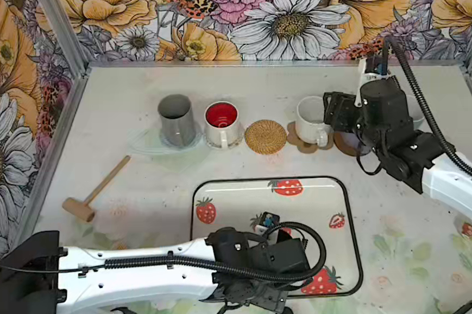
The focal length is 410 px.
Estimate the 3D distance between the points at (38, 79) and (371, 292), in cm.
93.9
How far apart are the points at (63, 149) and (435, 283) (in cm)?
91.9
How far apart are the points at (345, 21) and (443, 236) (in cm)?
60.7
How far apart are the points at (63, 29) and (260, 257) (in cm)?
90.3
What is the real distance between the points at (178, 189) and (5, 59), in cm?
48.6
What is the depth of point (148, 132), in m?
1.093
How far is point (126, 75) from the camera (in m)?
1.245
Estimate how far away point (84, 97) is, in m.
1.153
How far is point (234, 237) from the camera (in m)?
0.553
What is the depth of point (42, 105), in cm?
108.4
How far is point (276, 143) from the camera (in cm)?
105.3
